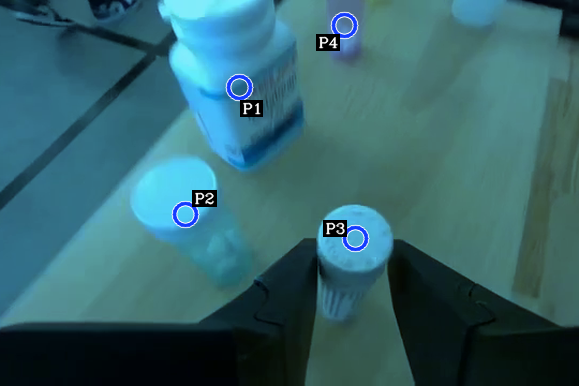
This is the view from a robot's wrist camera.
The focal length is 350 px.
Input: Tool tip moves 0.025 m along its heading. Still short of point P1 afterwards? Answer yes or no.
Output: yes
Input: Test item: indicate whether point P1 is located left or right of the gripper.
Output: left
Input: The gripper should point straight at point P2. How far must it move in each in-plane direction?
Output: 0.052 m left, 0.014 m up
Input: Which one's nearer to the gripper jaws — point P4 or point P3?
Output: point P3
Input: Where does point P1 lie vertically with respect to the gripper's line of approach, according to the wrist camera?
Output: 0.049 m up
